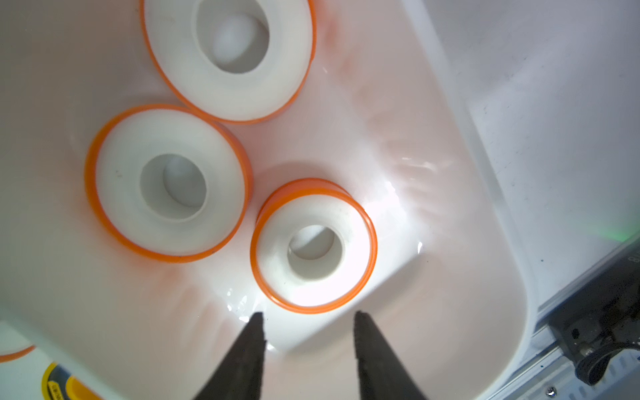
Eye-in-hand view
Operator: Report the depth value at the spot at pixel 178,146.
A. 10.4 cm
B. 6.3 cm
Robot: A
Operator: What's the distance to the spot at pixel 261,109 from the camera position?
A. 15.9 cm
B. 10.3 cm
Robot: B
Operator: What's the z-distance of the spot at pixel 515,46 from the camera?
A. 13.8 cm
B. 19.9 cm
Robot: A
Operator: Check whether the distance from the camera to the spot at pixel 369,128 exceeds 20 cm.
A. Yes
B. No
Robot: B
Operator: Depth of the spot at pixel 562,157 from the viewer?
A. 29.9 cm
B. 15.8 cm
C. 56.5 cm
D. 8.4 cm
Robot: B
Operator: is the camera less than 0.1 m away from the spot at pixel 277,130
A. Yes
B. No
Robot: B
